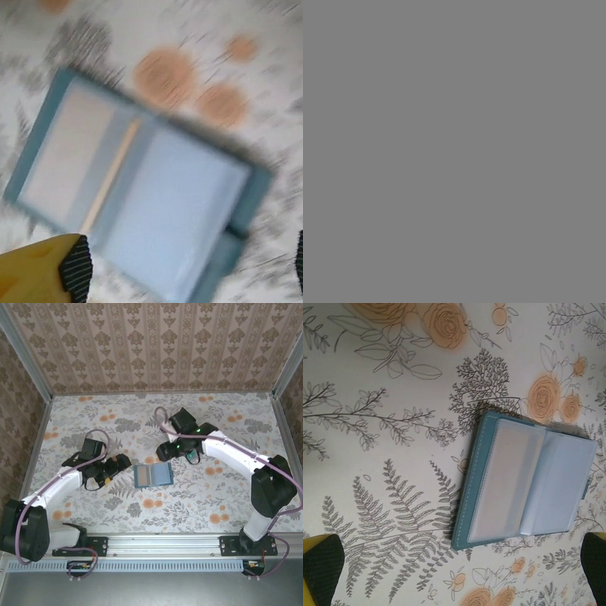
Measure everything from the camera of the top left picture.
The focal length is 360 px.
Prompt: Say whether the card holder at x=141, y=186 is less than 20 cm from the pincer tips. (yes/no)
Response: Yes

